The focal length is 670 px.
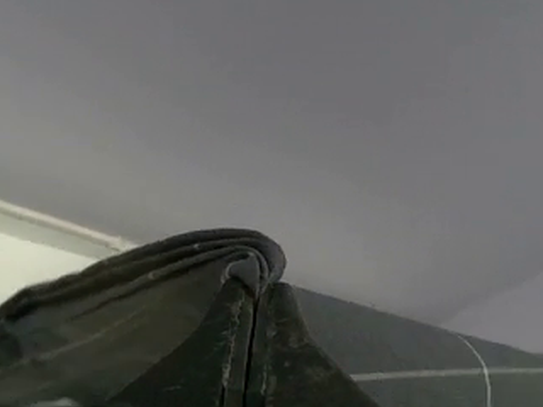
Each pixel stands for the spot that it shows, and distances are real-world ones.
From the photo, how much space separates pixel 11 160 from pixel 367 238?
0.387 metres

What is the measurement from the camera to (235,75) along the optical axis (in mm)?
509

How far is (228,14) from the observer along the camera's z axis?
461 mm

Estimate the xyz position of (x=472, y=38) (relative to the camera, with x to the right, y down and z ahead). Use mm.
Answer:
(159, -131, 523)

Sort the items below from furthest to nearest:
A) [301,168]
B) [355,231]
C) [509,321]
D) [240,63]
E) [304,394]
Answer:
[509,321] → [355,231] → [301,168] → [240,63] → [304,394]

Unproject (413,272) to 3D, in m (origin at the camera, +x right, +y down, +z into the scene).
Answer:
(0.182, 0.088, 0.845)

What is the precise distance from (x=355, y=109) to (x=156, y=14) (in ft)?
0.636

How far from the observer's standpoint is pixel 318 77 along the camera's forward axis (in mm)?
527

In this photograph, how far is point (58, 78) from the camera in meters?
0.480

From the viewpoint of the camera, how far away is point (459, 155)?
2.130 ft

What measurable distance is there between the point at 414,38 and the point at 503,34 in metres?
0.075

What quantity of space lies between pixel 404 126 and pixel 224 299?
0.495 metres

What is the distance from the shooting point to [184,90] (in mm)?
512

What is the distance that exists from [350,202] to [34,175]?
305mm

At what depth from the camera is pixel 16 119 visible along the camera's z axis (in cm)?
50.3

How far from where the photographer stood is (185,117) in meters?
0.537

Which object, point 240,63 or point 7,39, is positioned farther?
point 240,63

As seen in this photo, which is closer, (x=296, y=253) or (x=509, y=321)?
(x=296, y=253)

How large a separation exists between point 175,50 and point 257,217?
0.237 m

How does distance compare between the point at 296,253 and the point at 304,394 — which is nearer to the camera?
the point at 304,394

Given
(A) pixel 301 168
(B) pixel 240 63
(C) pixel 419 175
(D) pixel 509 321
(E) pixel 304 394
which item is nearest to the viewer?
(E) pixel 304 394

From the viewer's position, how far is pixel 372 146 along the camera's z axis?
61.3cm

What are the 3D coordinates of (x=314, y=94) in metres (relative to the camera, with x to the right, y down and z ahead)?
(0.036, -0.089, 0.543)
